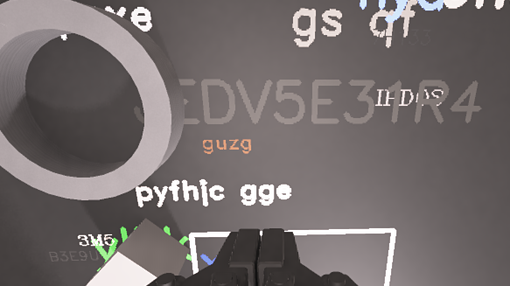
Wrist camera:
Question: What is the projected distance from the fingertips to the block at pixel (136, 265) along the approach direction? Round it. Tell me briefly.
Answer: Approximately 0.05 m.

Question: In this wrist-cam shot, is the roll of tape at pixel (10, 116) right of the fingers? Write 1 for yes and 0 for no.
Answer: 0

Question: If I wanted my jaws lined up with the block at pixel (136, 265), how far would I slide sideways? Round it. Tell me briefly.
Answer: About 0.08 m left.

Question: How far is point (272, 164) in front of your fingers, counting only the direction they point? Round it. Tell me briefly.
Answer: About 0.09 m.

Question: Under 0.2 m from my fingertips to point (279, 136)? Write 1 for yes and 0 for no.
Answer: 1

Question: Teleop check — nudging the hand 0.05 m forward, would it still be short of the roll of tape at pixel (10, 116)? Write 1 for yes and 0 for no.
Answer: 1

